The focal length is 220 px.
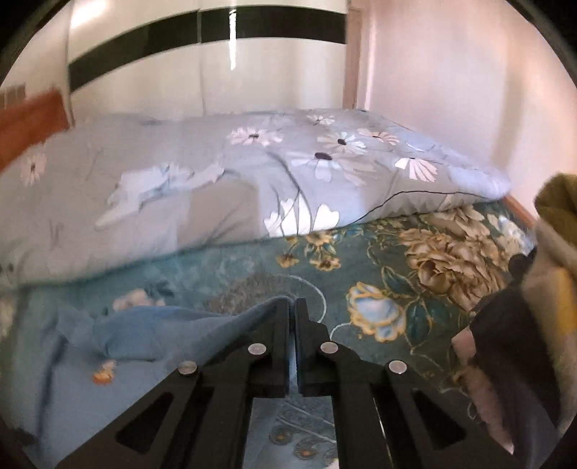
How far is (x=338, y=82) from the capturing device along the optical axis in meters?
1.380

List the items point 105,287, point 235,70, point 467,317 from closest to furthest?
point 467,317
point 105,287
point 235,70

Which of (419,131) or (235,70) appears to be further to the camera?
(419,131)

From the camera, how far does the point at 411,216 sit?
0.386 metres

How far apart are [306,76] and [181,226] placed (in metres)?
1.545

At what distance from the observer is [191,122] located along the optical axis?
0.946 metres

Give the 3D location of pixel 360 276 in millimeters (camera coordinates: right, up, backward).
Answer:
(98, -55, -283)

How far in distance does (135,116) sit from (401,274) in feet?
4.888

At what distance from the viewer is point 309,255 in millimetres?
315

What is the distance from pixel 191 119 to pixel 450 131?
7.319 feet

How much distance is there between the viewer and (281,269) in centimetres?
29.5

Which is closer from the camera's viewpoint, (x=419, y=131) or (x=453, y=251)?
(x=453, y=251)

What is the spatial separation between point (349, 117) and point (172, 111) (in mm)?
1154

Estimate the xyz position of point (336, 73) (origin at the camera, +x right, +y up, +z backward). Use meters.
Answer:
(0.360, 1.232, -1.323)

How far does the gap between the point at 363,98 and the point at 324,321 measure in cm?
349.8

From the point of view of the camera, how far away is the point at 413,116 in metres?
2.016

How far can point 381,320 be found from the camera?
0.231 m

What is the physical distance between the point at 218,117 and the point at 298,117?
0.414 meters

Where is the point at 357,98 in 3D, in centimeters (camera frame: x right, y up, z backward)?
(106.8, 214.0, -287.3)

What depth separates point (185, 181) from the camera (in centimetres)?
37.9

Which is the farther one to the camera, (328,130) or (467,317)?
(328,130)

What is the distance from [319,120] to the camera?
87.4 cm

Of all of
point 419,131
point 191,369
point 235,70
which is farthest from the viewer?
point 419,131
